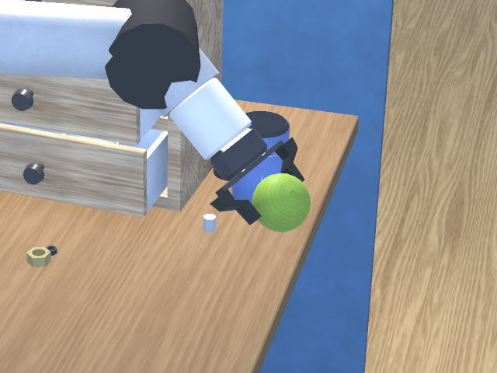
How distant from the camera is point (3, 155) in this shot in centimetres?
201.9

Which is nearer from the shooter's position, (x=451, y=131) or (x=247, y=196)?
(x=247, y=196)

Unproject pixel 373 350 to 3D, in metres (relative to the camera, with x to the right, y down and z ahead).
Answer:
(0.235, 0.309, 2.934)

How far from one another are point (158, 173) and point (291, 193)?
362mm

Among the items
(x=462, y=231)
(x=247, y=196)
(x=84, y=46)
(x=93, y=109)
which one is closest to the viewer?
(x=84, y=46)

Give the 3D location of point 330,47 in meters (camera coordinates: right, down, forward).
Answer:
(0.132, -0.224, 2.497)

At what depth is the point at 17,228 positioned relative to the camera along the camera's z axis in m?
2.001

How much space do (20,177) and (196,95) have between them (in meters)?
0.416

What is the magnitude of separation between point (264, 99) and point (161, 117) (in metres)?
0.594

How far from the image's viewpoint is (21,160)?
2014 millimetres

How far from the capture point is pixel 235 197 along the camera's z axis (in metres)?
2.075

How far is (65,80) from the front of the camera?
191.0 cm

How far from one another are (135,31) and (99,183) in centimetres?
37.5

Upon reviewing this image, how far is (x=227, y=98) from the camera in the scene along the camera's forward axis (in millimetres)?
1715

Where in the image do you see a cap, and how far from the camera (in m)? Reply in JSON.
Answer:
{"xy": [209, 222], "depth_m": 1.998}

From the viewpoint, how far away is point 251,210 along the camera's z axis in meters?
1.707

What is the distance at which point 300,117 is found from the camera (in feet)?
7.564

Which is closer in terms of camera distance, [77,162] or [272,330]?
[272,330]
